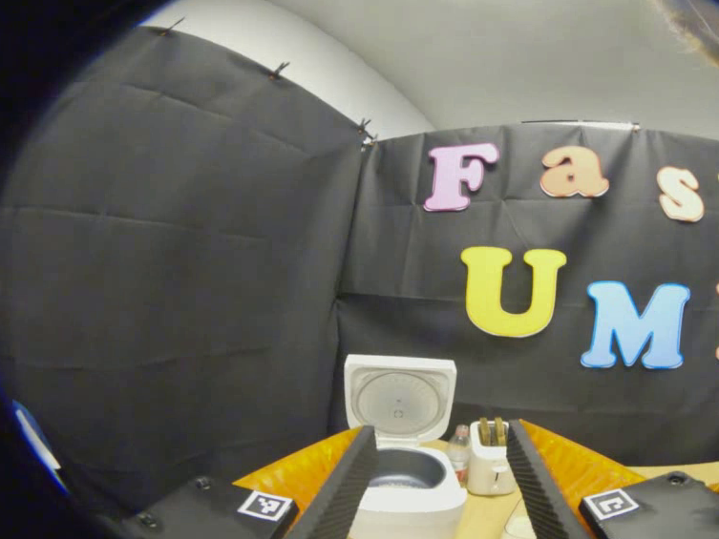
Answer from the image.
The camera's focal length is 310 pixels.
Which is the more distant of the spot at pixel (379, 218) and the spot at pixel (658, 367)?
=> The spot at pixel (379, 218).
Verify: the spot at pixel (326, 306) has smaller depth from the camera than the spot at pixel (406, 125). Return a boolean.
=> True
is the spot at pixel (428, 102) behind the spot at pixel (681, 308) depth-wise
Return a boolean.
=> True
Give the depth of the spot at pixel (492, 119) relative to the camera. No need to be exact.
=> 2.7 metres.
